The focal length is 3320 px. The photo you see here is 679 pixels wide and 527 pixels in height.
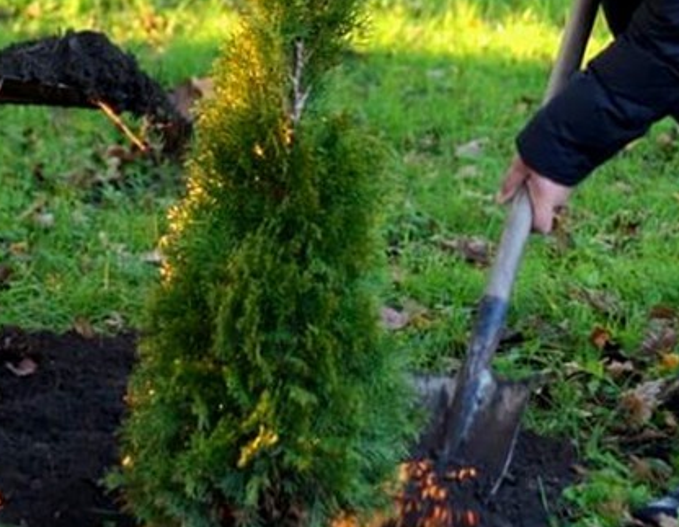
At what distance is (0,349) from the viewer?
9752mm

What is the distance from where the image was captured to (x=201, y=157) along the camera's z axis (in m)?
7.09

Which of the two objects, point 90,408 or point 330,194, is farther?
point 90,408

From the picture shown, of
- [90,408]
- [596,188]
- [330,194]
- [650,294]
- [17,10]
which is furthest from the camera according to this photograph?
[17,10]

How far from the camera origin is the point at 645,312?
11.0m

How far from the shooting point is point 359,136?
6976 mm

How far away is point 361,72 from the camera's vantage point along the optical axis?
16.1 m

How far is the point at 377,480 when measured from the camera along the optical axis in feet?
23.9

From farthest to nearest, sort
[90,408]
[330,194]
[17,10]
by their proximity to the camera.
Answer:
1. [17,10]
2. [90,408]
3. [330,194]

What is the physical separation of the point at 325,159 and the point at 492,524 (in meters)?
1.26

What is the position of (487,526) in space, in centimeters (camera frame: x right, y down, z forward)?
(34, 61, 775)

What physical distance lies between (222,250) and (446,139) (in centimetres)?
750

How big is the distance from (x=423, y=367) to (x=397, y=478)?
101 inches

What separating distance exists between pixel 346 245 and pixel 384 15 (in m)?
11.4

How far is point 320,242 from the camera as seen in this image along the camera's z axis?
22.6 feet

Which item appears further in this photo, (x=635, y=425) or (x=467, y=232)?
(x=467, y=232)

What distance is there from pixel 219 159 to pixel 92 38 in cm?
236

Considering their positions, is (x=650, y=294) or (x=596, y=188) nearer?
(x=650, y=294)

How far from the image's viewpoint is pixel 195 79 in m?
14.9

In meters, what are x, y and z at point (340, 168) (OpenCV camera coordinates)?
(0.00, -0.20, 6.91)

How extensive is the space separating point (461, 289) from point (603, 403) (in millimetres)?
1393

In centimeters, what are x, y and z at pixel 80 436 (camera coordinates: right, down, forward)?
(-69, 46, 882)

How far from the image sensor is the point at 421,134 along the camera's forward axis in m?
14.5
